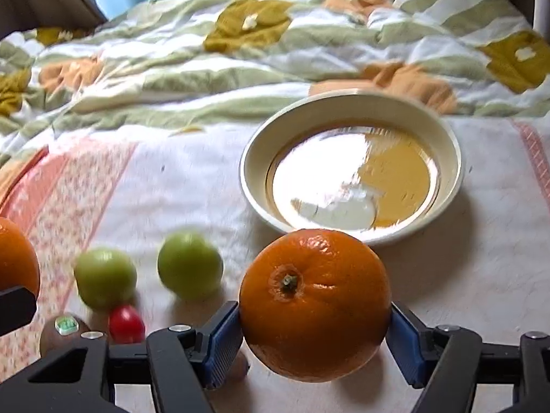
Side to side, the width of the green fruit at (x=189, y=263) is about 5.4 centimeters.
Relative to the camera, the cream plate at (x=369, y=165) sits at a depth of 38.1 centimeters.
